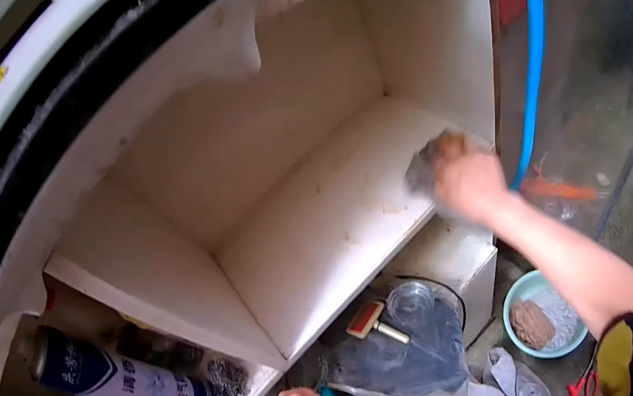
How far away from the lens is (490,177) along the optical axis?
1.291 ft

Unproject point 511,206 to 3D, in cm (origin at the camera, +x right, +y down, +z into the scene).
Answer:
(22.7, 0.4, 36.1)

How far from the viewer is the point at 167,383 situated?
381 mm

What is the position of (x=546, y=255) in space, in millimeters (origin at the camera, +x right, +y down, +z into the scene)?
(246, 55, 309)

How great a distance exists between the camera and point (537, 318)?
105.2 centimetres

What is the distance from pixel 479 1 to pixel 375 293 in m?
0.633

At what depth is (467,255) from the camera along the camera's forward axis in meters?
0.767

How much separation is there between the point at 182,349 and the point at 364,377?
1.221 feet

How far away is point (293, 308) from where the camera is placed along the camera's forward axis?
0.480 m

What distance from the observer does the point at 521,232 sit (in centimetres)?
33.9

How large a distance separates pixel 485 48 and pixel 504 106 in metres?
0.303

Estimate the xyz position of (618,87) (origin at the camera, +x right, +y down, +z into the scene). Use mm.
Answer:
(1652, -768, 1367)

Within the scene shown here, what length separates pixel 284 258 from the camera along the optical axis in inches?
21.07

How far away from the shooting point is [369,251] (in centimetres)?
48.1

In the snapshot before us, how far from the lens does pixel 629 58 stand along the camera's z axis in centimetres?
127.9
